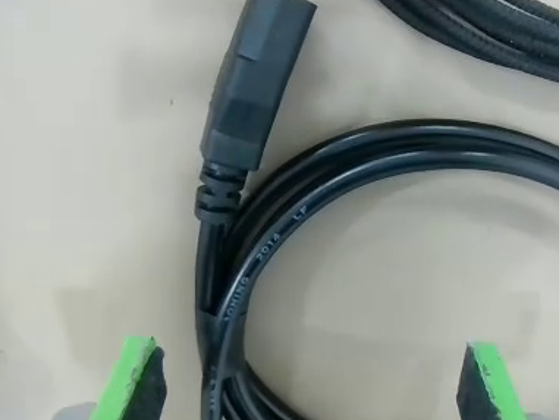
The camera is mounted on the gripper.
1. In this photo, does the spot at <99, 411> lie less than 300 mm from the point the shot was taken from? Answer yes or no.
Yes.
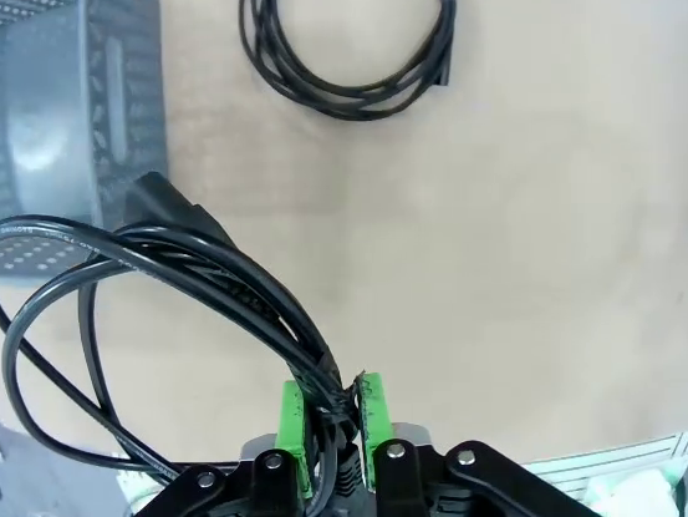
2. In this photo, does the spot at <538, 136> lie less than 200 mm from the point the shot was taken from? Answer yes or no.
No.
